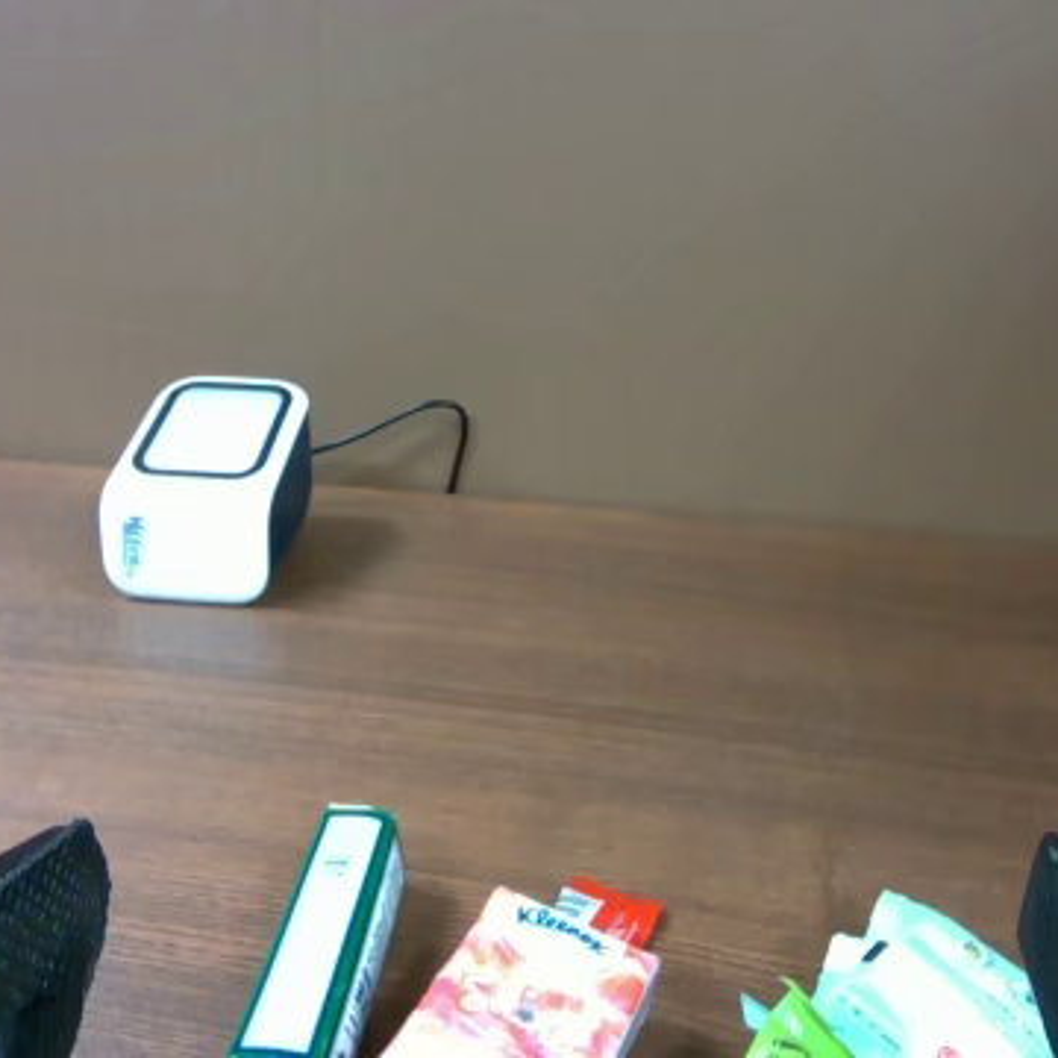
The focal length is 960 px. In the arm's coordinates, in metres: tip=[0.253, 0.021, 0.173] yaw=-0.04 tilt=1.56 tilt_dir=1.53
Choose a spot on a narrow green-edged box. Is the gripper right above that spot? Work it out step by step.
Narrow green-edged box: pixel (310, 1009)
Where the gripper would land: below the image
Offset right in the image ~ -0.060 m
Offset up in the image ~ 0.102 m
Image right, in the arm's axes = (cos(yaw), sin(yaw)) = (cos(-0.04), sin(-0.04)) = (0.999, -0.040)
Image up, in the arm's axes = (-sin(yaw), cos(yaw)) = (0.040, 0.999)
Move = offset right * image right + offset up * image up = -0.060 * (0.999, -0.040) + 0.102 * (0.040, 0.999) = (-0.056, 0.104) m
Target = tip + move = (0.253, 0.021) + (-0.056, 0.104) = (0.197, 0.125) m
Length of the move = sqrt((-0.056)**2 + 0.104**2) = 0.118 m
Lined up (within 0.02 m)? 0.118 >= 0.02, so no
